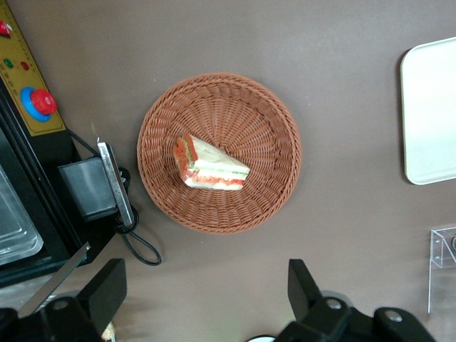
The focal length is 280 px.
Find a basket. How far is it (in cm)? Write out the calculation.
Pixel: (229, 110)
Edge pixels: (137, 153), (301, 153)
Size in pixels = 301 - 137 = 164 px
Physical size ≈ 29.1 cm
Depth = focal length · physical size / size in pixels = 280 · 29.1 / 164 = 49.7 cm
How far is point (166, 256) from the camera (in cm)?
61.0
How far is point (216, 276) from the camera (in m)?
0.62
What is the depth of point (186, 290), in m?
0.63
